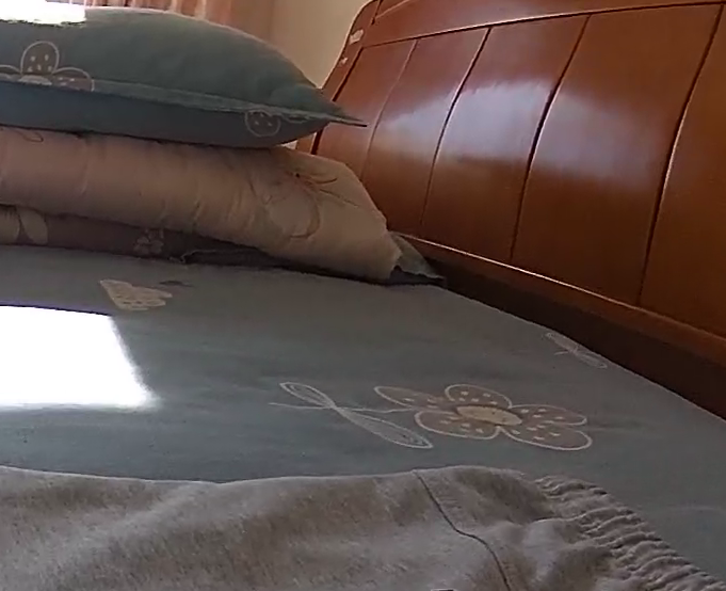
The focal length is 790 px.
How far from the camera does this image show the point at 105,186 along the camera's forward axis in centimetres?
99.3

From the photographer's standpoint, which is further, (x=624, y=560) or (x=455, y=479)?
(x=455, y=479)

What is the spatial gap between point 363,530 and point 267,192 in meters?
0.832

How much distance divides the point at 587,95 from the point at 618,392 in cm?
48.0

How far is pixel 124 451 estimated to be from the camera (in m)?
0.372

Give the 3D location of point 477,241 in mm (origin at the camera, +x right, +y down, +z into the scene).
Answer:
(171, -82, 1181)

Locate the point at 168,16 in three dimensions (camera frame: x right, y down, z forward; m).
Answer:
(-0.262, -0.413, 1.091)

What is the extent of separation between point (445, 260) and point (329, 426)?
776mm

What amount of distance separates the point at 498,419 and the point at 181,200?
615mm

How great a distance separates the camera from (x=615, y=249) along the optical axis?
92.6cm

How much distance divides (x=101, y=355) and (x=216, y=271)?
0.492 meters

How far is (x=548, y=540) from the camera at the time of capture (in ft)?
0.974

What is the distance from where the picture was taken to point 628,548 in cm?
29.7

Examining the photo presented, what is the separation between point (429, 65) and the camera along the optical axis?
1477 millimetres

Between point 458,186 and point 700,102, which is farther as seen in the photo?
point 458,186

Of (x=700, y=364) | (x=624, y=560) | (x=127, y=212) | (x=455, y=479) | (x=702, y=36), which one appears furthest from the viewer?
(x=127, y=212)

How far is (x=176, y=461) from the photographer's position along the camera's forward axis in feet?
1.224

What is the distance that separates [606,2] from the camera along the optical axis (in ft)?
3.552

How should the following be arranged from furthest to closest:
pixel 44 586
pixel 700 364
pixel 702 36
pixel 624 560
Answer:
pixel 702 36 > pixel 700 364 > pixel 624 560 > pixel 44 586

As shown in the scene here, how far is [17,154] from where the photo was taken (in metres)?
0.941

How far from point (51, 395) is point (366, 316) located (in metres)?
0.480

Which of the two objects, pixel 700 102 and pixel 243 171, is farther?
pixel 243 171

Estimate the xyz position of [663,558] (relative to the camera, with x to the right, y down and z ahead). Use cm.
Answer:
(12.5, 9.7, 29.0)
